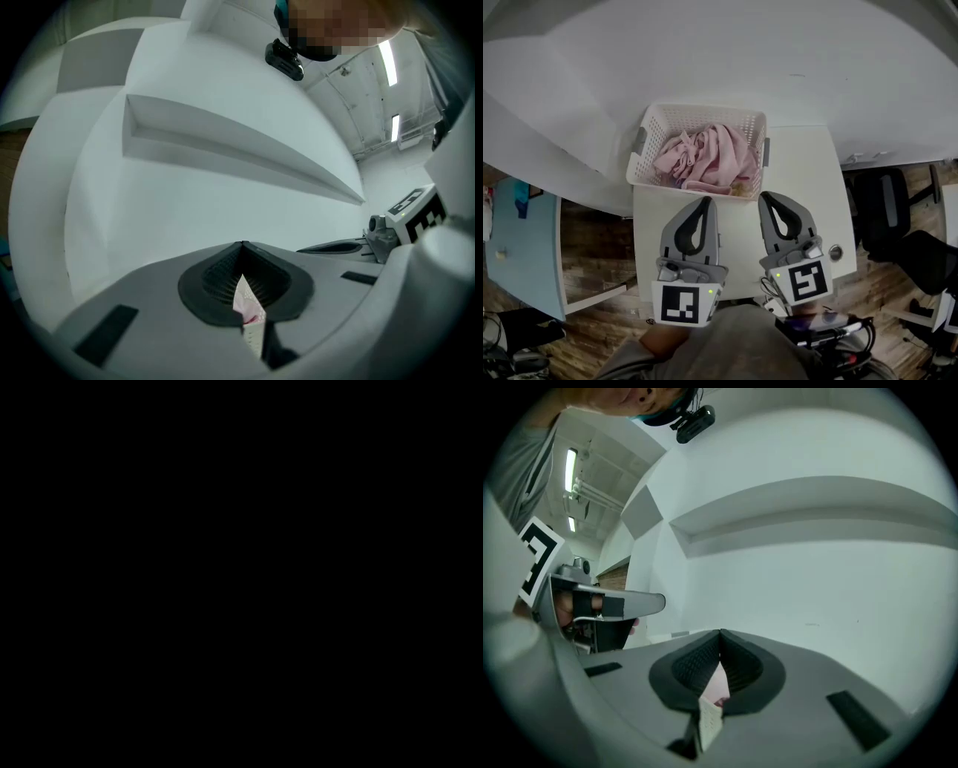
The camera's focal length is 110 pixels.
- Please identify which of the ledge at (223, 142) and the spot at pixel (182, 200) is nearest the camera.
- the spot at pixel (182, 200)
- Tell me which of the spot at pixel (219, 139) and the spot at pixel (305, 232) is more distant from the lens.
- the spot at pixel (305, 232)
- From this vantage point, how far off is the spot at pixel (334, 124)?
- 1797 mm
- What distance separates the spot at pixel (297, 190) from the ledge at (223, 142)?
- 607 mm
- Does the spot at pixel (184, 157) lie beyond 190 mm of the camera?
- yes
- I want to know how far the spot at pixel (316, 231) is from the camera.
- 797 mm
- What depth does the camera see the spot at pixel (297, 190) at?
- 765 mm
